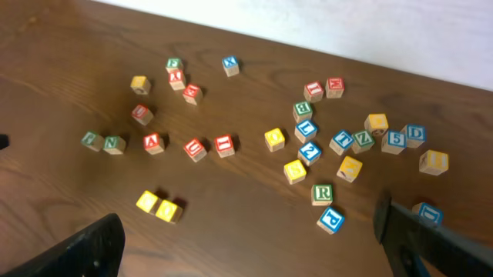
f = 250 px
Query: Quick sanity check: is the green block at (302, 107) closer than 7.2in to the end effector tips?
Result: No.
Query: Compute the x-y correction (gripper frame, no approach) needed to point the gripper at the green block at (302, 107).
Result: Right 4.4in / down 3.2in.
